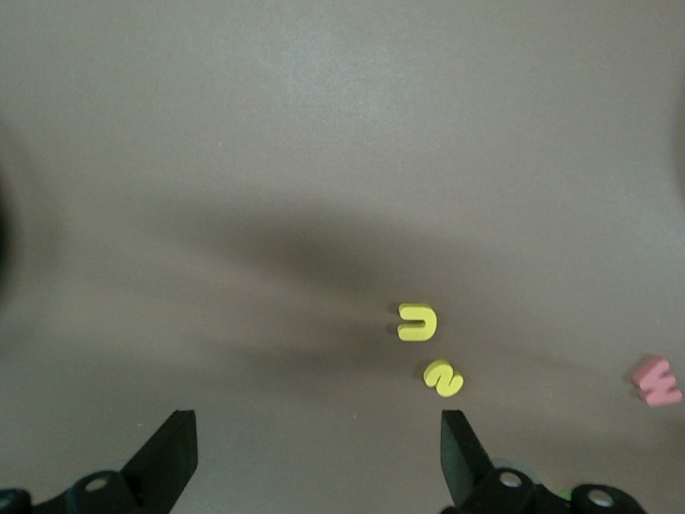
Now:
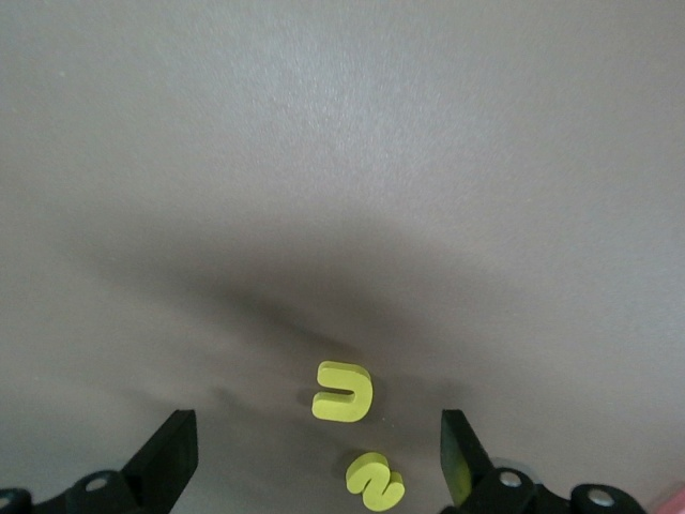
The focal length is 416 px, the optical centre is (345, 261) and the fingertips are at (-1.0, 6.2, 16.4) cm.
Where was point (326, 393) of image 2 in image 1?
[406, 324]
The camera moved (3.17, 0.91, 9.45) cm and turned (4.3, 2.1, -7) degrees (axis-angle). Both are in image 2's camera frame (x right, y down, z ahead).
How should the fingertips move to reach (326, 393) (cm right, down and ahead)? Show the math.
Match in image 1: (406, 324)
Lens distortion: small
Corrected for the turn = (406, 324) rotated by (-4.3, -2.1, 7) degrees = (381, 362)
Shift in x = 381 - 326 = 55 px
Pixels from centre = 381 - 345 = 36 px
Depth = (focal length * move right - pixels from centre * move ahead) / shift = (416 * 3.17 - 36 * 9.45) / 55 = (1318.72 - 340.2) / 55 = 978.52 / 55 = 17.8 cm
Right of the camera = (x - centre x) * depth / focal length = (326 - 345) * 17.8 / 416 = -0.8 cm
Down from the camera = (y - centre y) * depth / focal length = (393 - 261) * 17.8 / 416 = 5.6 cm
Offset = (right, down, depth) - fingertips = (-0.8, 5.6, 17.8) - (-1.0, 6.2, 16.4) = (0.2, -0.6, 1.4) cm
Between the fingers? maybe
